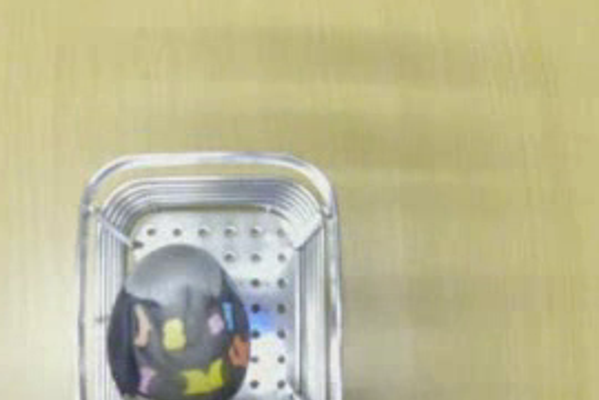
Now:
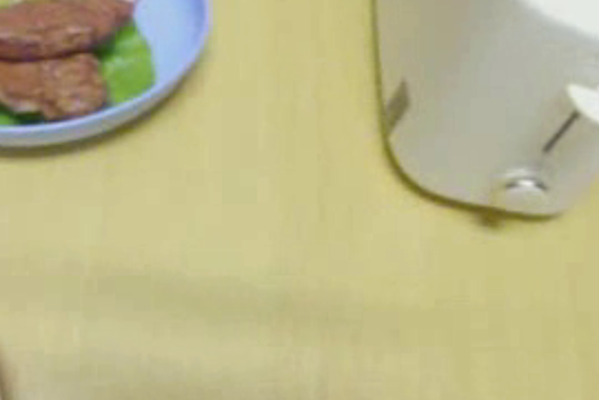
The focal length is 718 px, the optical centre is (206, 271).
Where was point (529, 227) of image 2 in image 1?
out of view
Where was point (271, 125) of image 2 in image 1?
out of view
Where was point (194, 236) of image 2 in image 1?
out of view
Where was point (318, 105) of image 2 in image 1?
out of view
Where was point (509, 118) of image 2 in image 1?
out of view
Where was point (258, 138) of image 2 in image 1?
out of view
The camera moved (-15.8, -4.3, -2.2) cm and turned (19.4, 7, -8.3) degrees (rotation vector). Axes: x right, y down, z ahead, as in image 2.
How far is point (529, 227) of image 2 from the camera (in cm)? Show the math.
Match in image 1: out of view, so can't triangulate
Depth by eye ≈ 40.2 cm
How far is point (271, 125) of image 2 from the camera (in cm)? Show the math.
Match in image 1: out of view, so can't triangulate
Depth by eye ≈ 40.3 cm
